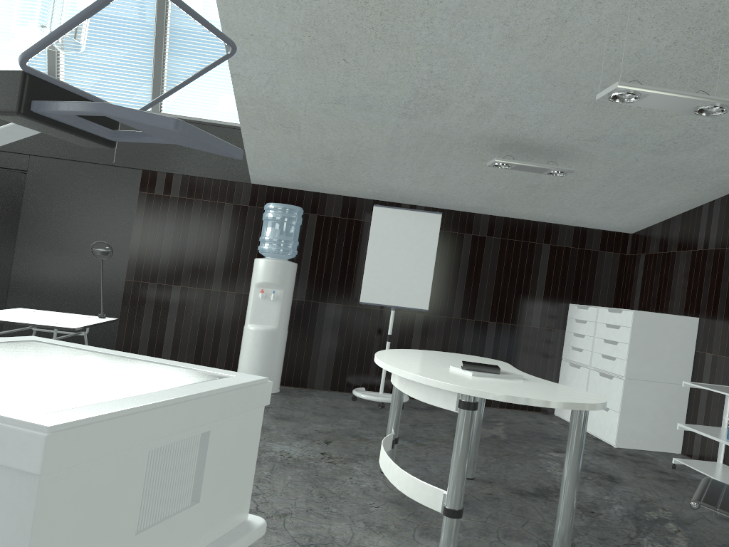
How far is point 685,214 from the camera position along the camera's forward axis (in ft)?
19.0

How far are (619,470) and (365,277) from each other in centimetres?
273

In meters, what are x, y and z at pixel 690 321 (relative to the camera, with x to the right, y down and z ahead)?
(2.77, 0.41, 5.36)

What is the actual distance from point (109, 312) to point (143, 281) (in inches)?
17.4

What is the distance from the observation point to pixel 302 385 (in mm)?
6374

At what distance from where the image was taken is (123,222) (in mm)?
6216

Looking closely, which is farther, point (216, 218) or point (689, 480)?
point (216, 218)

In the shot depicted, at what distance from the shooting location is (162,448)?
86 centimetres

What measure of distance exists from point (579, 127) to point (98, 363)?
12.8 ft

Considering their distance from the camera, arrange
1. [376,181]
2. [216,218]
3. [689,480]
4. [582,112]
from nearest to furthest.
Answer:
[582,112]
[689,480]
[376,181]
[216,218]

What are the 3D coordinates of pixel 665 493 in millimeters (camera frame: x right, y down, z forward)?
(1962, 1434, 4108)

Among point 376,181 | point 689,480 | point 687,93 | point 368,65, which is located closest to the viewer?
point 687,93

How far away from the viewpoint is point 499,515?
3333 millimetres

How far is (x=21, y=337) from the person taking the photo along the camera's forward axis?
1.26 metres

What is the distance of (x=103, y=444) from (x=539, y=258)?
626 cm

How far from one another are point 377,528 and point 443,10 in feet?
8.35

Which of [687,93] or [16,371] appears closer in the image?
[16,371]

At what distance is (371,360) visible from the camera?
253 inches

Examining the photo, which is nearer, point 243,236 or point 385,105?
point 385,105

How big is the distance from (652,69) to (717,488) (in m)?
2.19

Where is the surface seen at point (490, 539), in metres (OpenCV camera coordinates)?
(0.59, 1.26, 2.99)

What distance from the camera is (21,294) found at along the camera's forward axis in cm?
611

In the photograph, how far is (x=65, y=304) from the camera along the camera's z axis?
6.15 m
